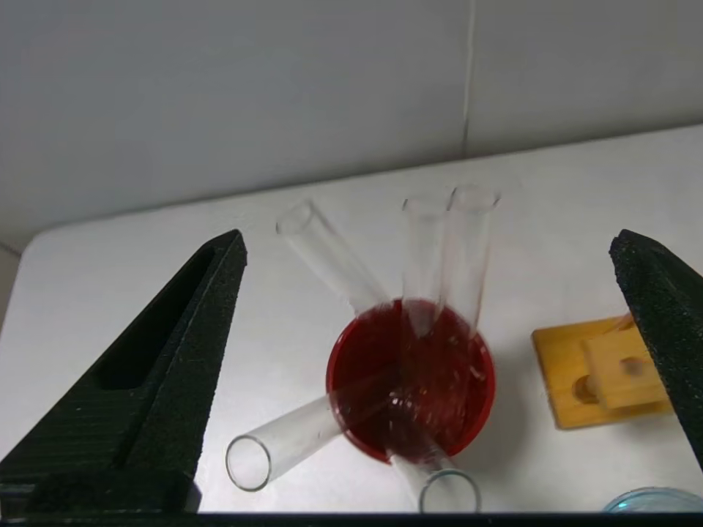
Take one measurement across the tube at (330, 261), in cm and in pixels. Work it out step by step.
Actual span ≈ 3.3 cm
Edge pixels: (316, 274), (349, 247)
Apparent span = √((349 - 316)² + (274 - 247)²) = 43 px
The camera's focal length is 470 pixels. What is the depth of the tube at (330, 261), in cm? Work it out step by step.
Depth = focal length × actual span / apparent span = 470 × 3.3 / 43 = 36.1 cm
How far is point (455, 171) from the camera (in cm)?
39.2
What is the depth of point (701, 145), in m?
0.39
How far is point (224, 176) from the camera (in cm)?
38.2
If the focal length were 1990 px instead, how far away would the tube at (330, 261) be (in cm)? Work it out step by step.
Depth = focal length × actual span / apparent span = 1990 × 3.3 / 43 = 152.7 cm
